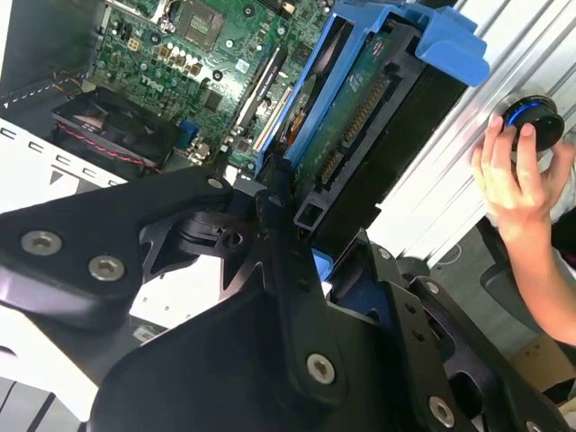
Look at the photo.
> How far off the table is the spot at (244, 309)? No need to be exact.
39 cm.
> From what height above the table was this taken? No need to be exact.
44 cm.
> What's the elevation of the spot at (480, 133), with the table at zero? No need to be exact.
0 cm.
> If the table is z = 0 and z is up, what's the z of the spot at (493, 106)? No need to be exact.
0 cm.
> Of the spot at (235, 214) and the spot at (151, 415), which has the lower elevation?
The spot at (235, 214).
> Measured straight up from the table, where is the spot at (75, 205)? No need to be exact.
38 cm.
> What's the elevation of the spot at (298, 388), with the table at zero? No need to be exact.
41 cm.
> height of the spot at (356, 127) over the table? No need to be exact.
34 cm.
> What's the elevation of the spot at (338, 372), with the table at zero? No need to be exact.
40 cm.
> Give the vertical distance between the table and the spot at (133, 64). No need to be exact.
2 cm.
